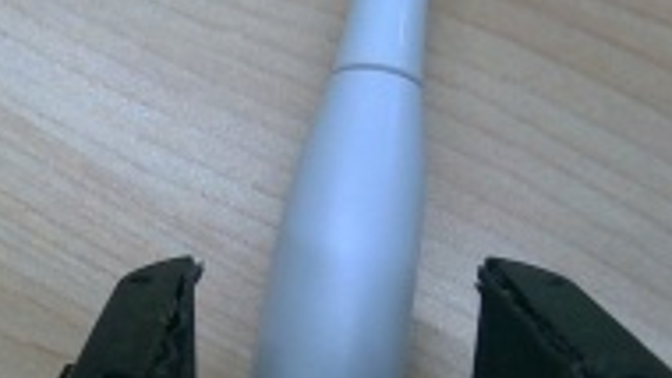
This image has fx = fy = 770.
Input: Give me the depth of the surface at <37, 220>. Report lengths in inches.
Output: 5.5 in, roughly.
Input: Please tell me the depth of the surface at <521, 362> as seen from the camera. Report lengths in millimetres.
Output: I'd estimate 86 mm.
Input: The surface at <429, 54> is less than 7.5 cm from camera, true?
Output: no
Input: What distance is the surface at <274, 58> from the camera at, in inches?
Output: The camera is 5.8 in from the surface at <274, 58>.
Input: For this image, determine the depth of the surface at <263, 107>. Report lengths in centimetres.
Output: Looks like 14.6 cm.
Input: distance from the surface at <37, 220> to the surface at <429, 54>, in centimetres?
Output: That's roughly 8.0 cm.
